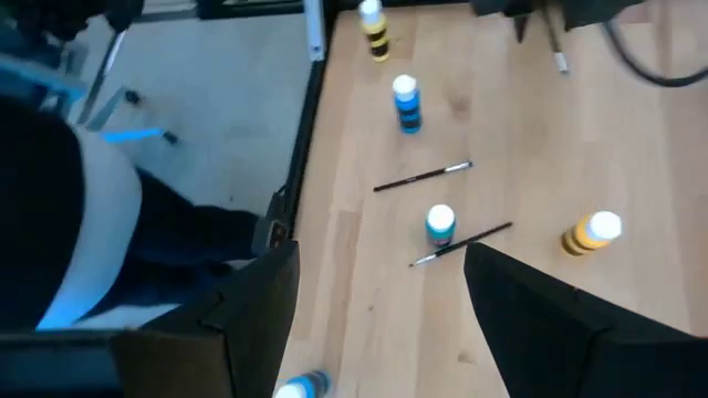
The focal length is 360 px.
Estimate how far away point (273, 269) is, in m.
0.083
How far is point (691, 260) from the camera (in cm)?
40.1
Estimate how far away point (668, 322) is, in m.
0.387
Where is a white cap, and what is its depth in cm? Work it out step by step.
Position in the image: (605, 221)
Opposite edges: (605, 211), (605, 240)
Span in pixels = 240 - 211 = 29 px
Actual span ≈ 2.8 cm
Distance = focal length · actual span / span in pixels = 360 · 2.8 / 29 = 34.8 cm
